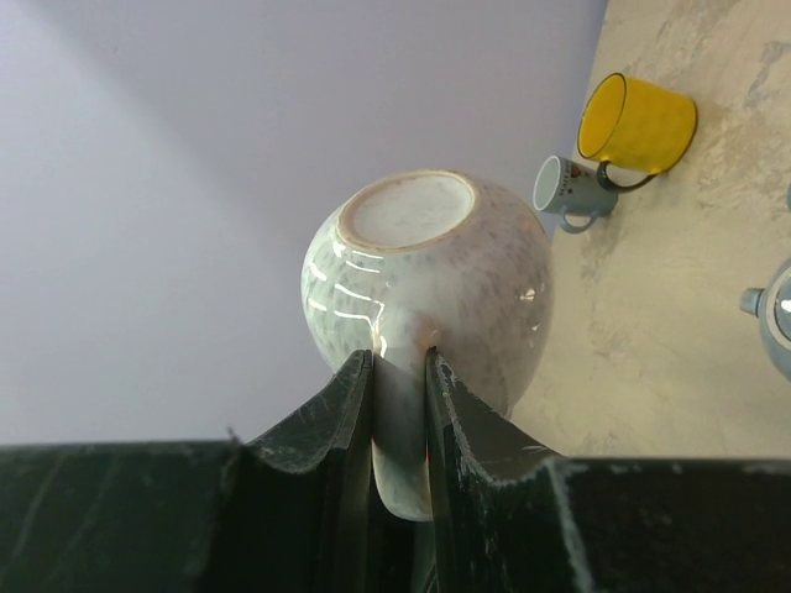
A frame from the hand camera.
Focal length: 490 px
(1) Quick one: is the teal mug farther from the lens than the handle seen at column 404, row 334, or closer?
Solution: Farther
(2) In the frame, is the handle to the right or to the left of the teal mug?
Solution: Left
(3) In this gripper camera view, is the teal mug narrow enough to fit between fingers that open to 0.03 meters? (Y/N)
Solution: N
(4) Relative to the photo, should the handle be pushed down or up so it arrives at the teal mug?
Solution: Up
